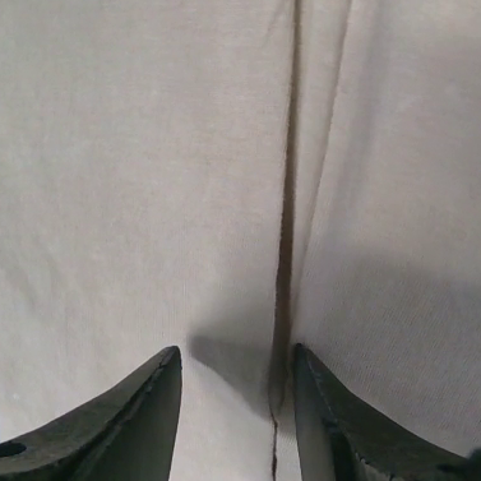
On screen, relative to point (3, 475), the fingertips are higher.
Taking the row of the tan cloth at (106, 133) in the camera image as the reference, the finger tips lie below it.
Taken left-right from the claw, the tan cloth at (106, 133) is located 3.5 cm to the left.
